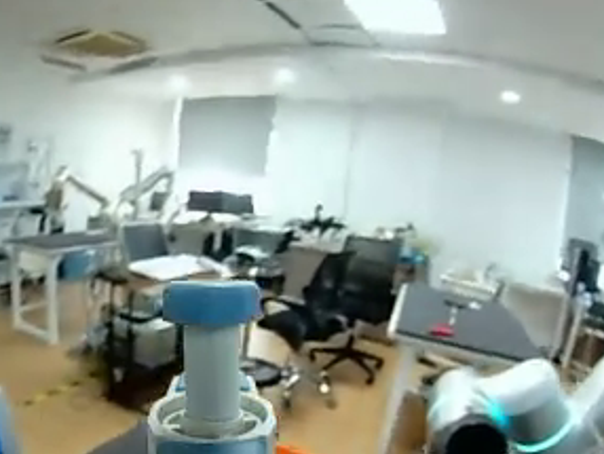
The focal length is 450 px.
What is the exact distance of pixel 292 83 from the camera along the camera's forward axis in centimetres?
508.1

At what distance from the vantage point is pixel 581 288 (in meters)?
4.24

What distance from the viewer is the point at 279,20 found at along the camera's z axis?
337.2 centimetres

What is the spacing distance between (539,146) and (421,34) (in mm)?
2245

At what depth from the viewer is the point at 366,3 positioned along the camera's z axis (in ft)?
9.15

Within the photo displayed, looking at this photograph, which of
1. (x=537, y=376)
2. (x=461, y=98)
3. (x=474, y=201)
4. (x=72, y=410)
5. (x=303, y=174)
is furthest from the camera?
(x=303, y=174)

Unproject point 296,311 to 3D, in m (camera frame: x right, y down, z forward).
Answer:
(-0.027, 0.464, 2.450)

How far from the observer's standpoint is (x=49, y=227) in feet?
14.94

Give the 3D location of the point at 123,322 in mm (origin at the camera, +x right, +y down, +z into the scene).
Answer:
(-1079, 559, 2527)

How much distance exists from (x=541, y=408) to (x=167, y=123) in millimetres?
6629

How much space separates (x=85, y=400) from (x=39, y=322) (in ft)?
4.95

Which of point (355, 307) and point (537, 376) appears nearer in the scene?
point (537, 376)

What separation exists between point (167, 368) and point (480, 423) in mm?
2531

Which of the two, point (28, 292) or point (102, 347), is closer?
point (102, 347)

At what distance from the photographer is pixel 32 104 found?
172.52 inches

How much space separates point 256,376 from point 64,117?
14.253ft

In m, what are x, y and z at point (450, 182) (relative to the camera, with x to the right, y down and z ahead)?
(1.714, -0.569, 4.990)

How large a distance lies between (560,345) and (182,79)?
5.26m

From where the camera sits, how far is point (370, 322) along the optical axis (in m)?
3.03

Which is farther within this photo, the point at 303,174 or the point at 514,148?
the point at 303,174

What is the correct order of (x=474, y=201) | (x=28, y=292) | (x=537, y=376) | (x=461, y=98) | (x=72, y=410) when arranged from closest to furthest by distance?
(x=537, y=376) → (x=72, y=410) → (x=28, y=292) → (x=461, y=98) → (x=474, y=201)

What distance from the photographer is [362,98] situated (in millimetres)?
5353

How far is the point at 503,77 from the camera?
3.49 m
